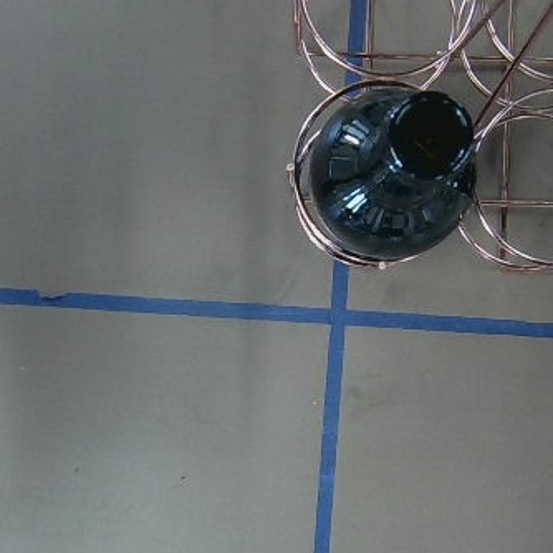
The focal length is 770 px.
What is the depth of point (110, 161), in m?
0.480
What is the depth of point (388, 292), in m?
0.484
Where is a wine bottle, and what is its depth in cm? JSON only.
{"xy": [393, 159], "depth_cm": 22.9}
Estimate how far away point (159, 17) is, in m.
0.474
